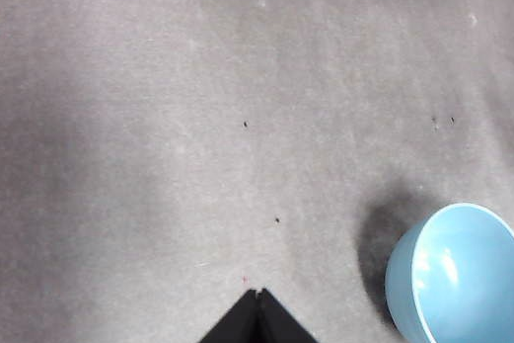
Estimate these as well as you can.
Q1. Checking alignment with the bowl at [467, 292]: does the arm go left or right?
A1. right

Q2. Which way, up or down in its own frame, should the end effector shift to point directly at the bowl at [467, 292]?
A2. down

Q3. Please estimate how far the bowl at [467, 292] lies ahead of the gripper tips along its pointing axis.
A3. approx. 216 mm

